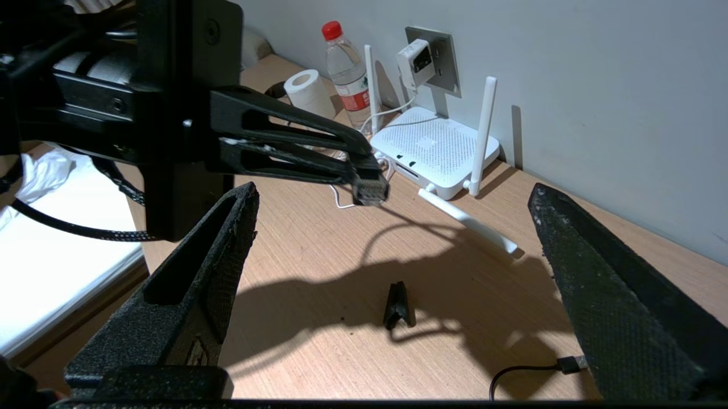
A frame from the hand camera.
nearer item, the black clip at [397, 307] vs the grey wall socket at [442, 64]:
The black clip.
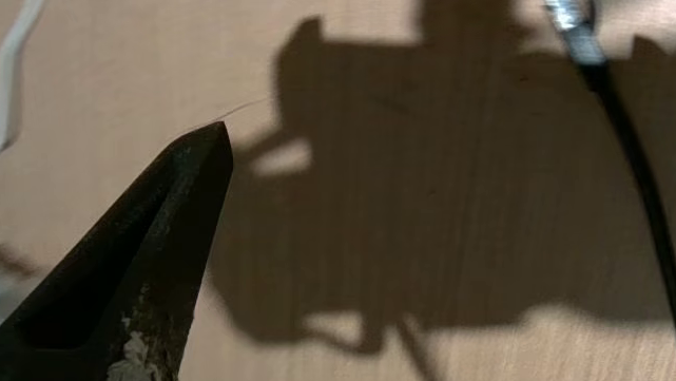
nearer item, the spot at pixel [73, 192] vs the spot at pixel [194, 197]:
The spot at pixel [194, 197].
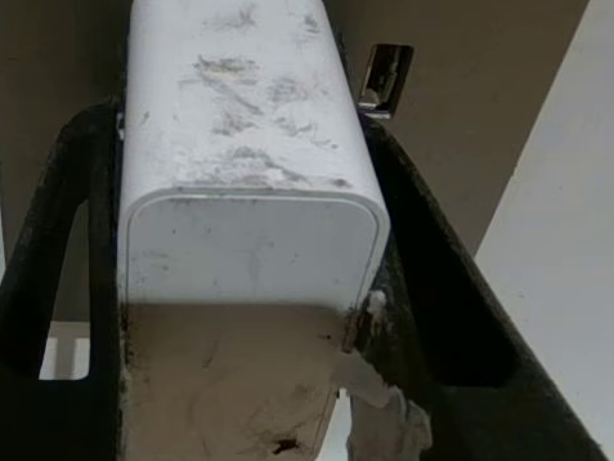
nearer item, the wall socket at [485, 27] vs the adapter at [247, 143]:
The adapter.
